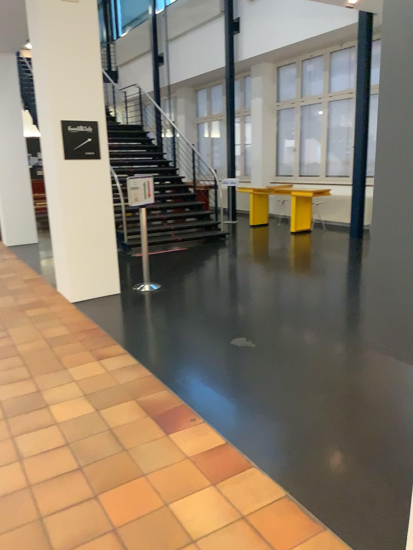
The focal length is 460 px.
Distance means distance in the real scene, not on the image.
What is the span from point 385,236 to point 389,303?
8.6 inches

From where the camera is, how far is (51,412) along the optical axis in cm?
288

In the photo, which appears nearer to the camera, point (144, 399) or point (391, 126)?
point (391, 126)

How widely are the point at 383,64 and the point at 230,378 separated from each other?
2381mm

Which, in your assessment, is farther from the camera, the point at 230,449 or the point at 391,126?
the point at 230,449

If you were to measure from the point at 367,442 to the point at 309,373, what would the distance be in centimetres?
85

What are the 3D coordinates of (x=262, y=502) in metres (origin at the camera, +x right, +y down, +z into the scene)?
(0.26, 1.06, 2.07)

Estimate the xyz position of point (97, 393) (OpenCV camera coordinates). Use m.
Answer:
(-0.74, 0.85, 3.12)

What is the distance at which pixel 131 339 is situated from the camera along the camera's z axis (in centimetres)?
411

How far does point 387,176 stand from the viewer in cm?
142

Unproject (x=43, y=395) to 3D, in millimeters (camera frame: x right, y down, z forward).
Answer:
(-1105, 860, 3107)

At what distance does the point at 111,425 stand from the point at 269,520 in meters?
1.13

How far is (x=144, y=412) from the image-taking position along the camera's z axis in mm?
2852

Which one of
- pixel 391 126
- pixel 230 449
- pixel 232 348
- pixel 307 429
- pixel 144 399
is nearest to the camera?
pixel 391 126

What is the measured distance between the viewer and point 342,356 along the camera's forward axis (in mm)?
3594

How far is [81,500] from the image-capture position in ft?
6.95

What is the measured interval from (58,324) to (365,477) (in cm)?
320

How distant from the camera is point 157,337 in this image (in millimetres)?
4133

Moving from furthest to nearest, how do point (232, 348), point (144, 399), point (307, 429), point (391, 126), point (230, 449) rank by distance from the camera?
point (232, 348) → point (144, 399) → point (307, 429) → point (230, 449) → point (391, 126)

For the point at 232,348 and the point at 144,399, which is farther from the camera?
the point at 232,348

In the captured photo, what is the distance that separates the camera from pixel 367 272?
152cm

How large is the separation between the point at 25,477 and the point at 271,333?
7.84 feet

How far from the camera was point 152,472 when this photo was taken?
2.29m
